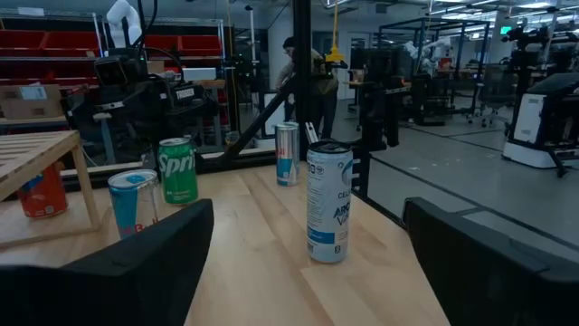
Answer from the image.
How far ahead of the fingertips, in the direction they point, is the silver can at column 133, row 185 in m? About 0.201 meters along the axis.
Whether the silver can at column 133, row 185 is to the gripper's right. No.
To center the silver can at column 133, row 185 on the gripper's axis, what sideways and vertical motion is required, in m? Move 0.187 meters left and 0.076 meters down.
